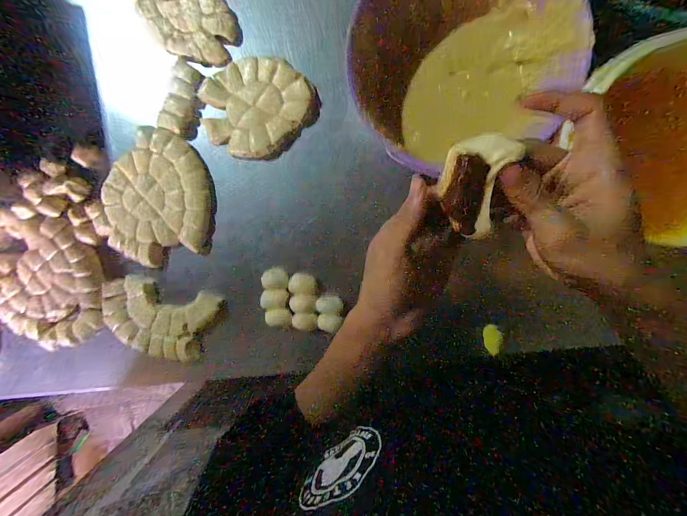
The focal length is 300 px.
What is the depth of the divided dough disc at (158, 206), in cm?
51.0
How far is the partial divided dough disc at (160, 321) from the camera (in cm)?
53.4
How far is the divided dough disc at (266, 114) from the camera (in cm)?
49.5
